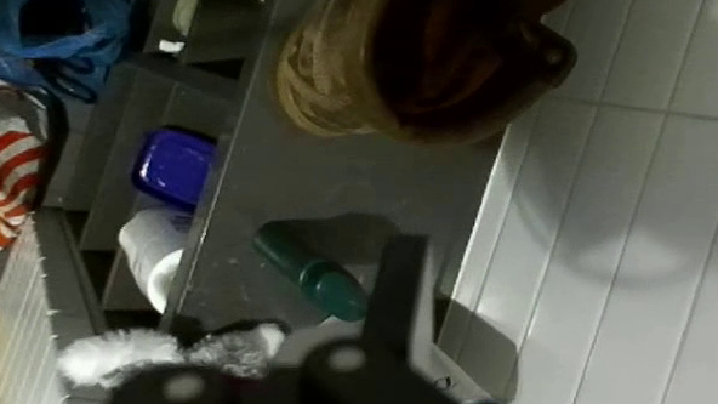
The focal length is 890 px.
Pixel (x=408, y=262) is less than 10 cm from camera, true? no
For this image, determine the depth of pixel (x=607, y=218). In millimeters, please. 567 mm.
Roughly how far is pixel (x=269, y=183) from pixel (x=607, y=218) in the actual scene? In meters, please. I get 0.239 m.
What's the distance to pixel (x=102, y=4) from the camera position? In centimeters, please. It's 126.4 cm away.
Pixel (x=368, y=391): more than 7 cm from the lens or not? yes
